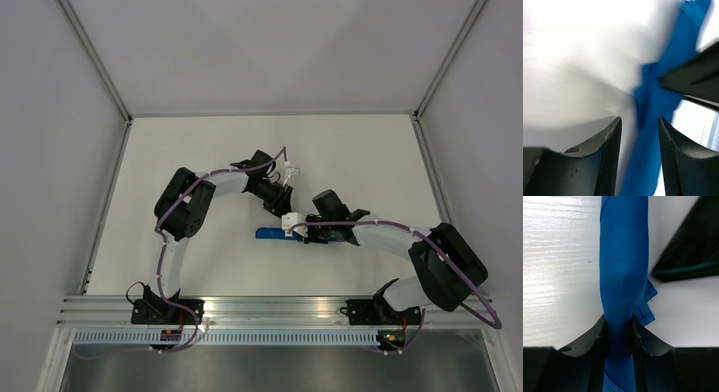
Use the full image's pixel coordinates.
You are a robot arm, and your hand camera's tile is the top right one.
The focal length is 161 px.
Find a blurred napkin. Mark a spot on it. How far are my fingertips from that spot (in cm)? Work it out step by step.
Where the fingertips would meet: at (638, 119), depth ≈ 14.9 cm
Blurred napkin: at (654, 98), depth ≈ 16.7 cm
Ahead = object depth − fingertip depth = 16.7 − 14.9 = 1.8 cm
Right of the fingertips ≈ 1.6 cm
Down from the fingertips ≈ -1.9 cm
Distance = √(ahead² + right² + down²) = √(1.8² + 1.6² + (-1.9)²) = 3.1 cm
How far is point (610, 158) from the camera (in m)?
0.093
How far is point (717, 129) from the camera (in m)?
0.398
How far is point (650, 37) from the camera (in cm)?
16.8
